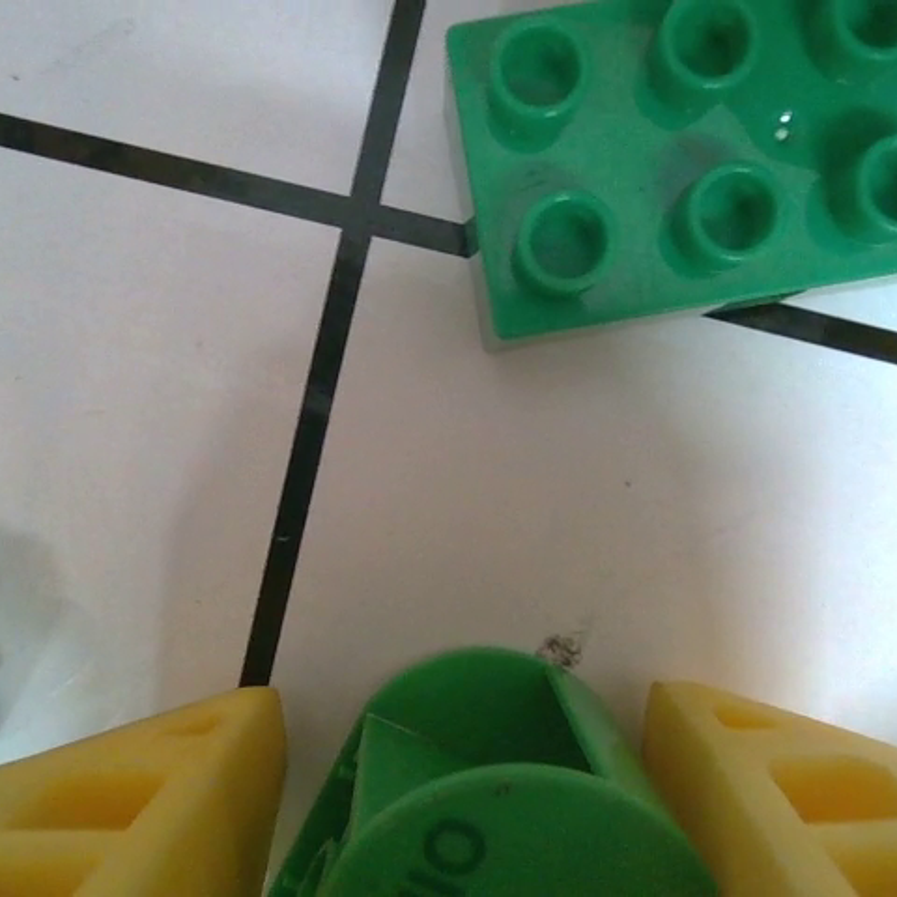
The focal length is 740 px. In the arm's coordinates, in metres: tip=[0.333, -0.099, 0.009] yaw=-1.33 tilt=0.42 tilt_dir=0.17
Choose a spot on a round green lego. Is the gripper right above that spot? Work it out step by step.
Round green lego: at (496, 813)
Spot straight below the gripper: (456, 722)
Gap right in the image ≈ 0.002 m
Gap up in the image ≈ 0.005 m (measured in the arm's xy plane; from this camera angle, the point appears below the landing spot)
Image right, in the arm's axes = (cos(yaw), sin(yaw)) = (cos(-1.33), sin(-1.33)) = (0.238, -0.971)
Image up, in the arm's axes = (-sin(yaw), cos(yaw)) = (0.971, 0.238)
Move = gap right * image right + gap up * image up = 0.002 * (0.238, -0.971) + 0.005 * (0.971, 0.238) = (0.005, -0.001) m
New position = tip + move = (0.333, -0.099) + (0.005, -0.001) = (0.338, -0.100) m
Distance to move = sqrt(0.005^2 + (-0.001)^2) = 0.005 m
Lined up (within 0.02 m)? 0.005 < 0.02, so yes
